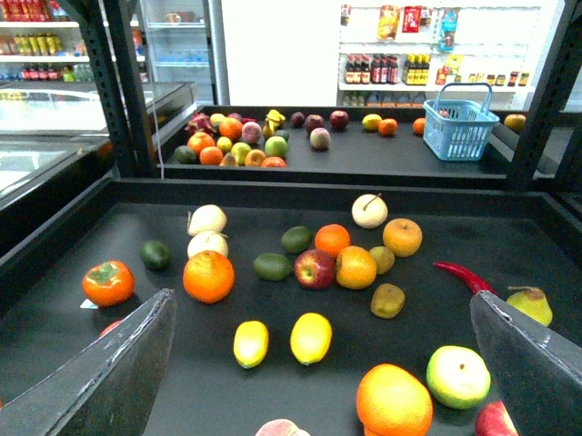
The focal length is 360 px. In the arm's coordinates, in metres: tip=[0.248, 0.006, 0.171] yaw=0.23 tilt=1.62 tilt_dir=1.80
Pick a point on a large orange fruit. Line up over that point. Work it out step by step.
Large orange fruit: pixel (393, 401)
Going straight down, the gripper lands: below the image
Error right in the image: about 0.110 m
Error up in the image: about 0.218 m
Image right, in the arm's axes = (cos(yaw), sin(yaw)) = (cos(0.23), sin(0.23)) = (0.974, 0.228)
Image up, in the arm's axes = (-sin(yaw), cos(yaw)) = (-0.228, 0.974)
Move = error right * image right + error up * image up = 0.110 * (0.974, 0.228) + 0.218 * (-0.228, 0.974) = (0.057, 0.237) m
New position = tip + move = (0.248, 0.006) + (0.057, 0.237) = (0.305, 0.243) m
Length of the move = sqrt(0.057^2 + 0.237^2) = 0.244 m
Lined up already (within 0.02 m)? 0.244 >= 0.02, so no
